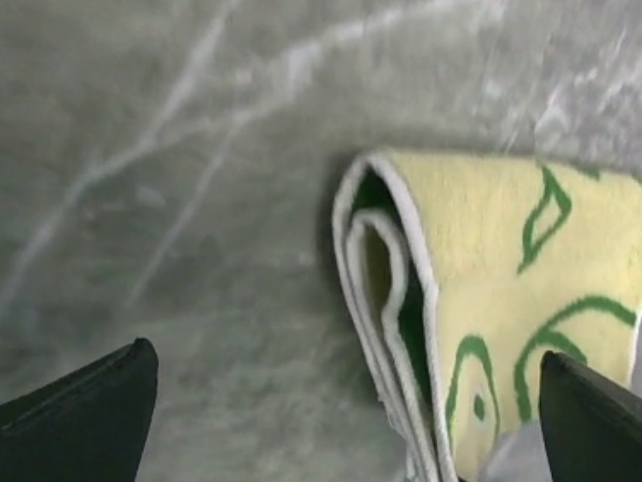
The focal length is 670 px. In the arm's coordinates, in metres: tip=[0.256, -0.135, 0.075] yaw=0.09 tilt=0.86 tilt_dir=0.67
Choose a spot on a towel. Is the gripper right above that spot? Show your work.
Towel: at (482, 262)
Spot straight below the gripper: (196, 272)
Error right in the image ≈ 0.104 m
Error up in the image ≈ -0.020 m
Image right, in the arm's axes = (cos(yaw), sin(yaw)) = (cos(0.09), sin(0.09)) = (0.996, 0.090)
Image up, in the arm's axes = (-sin(yaw), cos(yaw)) = (-0.090, 0.996)
Move = error right × image right + error up × image up = 0.104 × (0.996, 0.090) + (-0.020) × (-0.090, 0.996) = (0.105, -0.011) m
Target = tip + move = (0.256, -0.135) + (0.105, -0.011) = (0.361, -0.146) m
Length of the move = √(0.105² + (-0.011)²) = 0.106 m
Lined up (within 0.02 m)? 0.106 ≥ 0.02, so no
